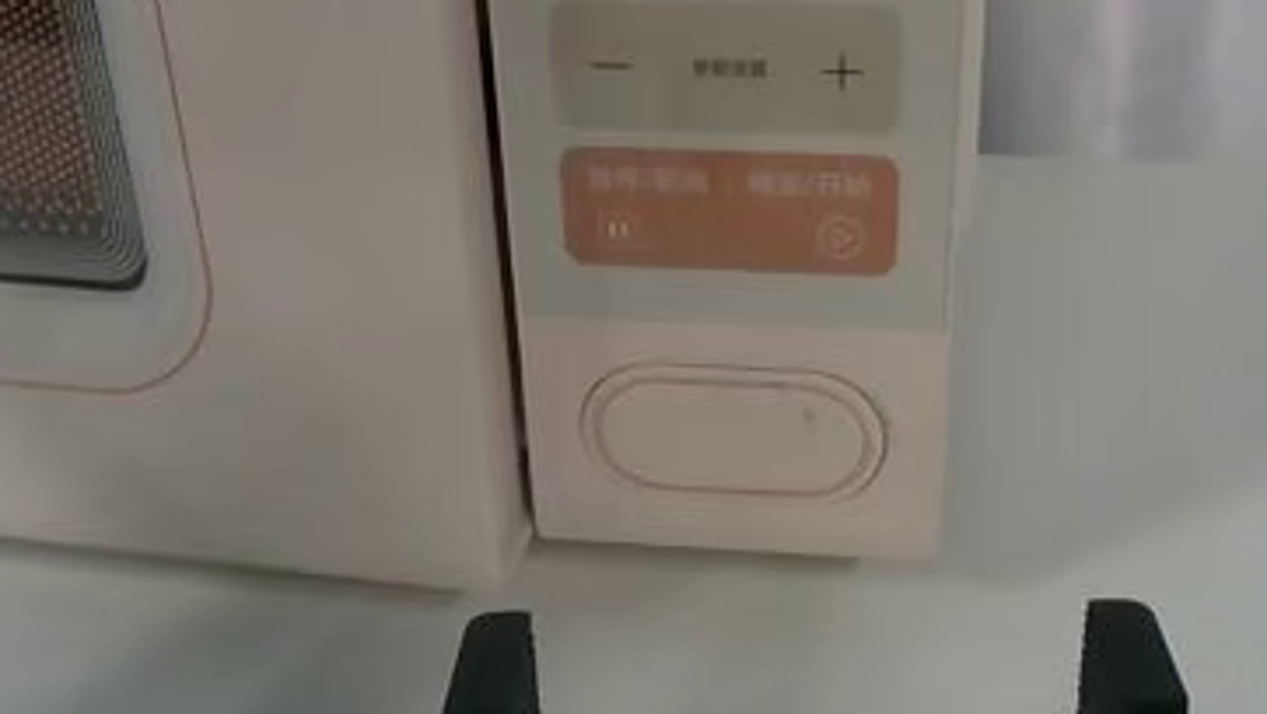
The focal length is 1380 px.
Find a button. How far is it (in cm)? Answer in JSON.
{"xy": [736, 432], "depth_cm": 26.0}
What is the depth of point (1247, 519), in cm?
30.1
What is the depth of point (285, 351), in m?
0.266
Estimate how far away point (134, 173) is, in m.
0.256
